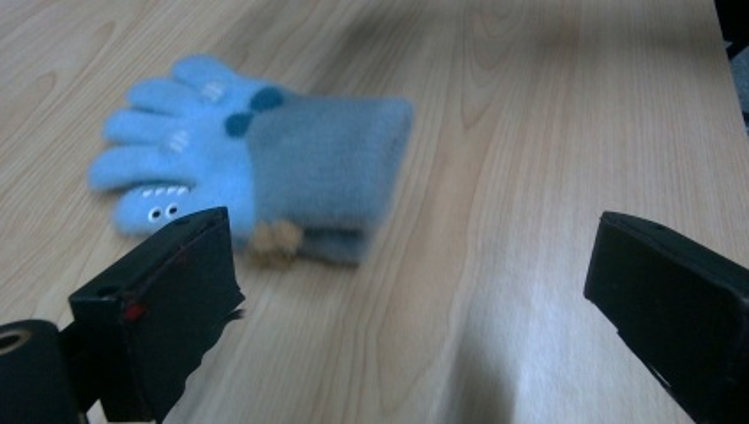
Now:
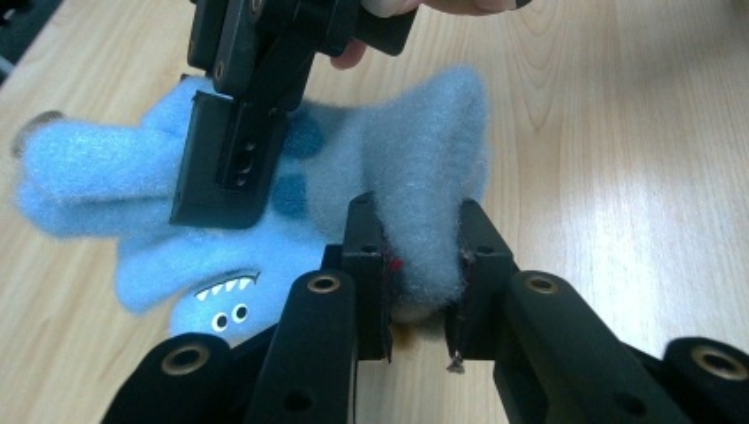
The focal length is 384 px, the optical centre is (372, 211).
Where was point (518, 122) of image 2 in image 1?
[447, 115]
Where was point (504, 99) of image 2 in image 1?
[439, 89]
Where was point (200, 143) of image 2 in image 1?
moved
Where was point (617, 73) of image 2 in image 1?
[567, 91]
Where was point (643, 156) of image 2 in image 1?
[577, 181]
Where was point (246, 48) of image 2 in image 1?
moved
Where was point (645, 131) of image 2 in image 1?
[584, 155]
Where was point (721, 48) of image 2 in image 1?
[676, 93]
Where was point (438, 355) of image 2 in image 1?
[258, 371]
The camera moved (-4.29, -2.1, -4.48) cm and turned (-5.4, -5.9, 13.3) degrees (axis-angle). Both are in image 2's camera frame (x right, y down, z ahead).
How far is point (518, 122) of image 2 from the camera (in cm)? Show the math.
In image 1: (447, 115)
Lens distortion: small
Corrected for the turn = (447, 115) rotated by (5.4, 5.9, -13.3) degrees = (462, 53)
Disparity in y = 53 - 122 = -69 px
Pixels from centre = 53 - 211 = -158 px
Depth = (focal length * move down - pixels from centre * move ahead) / disparity = (384 * (-2.1) - (-158) * (-4.48)) / (-69) = (-806.4 - 707.84) / (-69) = -1514.24 / (-69) = 21.9 cm
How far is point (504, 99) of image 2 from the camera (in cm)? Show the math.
In image 1: (439, 89)
Lens distortion: small
Corrected for the turn = (439, 89) rotated by (5.4, 5.9, -13.3) degrees = (447, 27)
Disparity in y = 27 - 99 = -72 px
Pixels from centre = 27 - 211 = -184 px
Depth = (focal length * move down - pixels from centre * move ahead) / disparity = (384 * (-2.1) - (-184) * (-4.48)) / (-72) = (-806.4 - 824.32) / (-72) = -1630.72 / (-72) = 22.6 cm
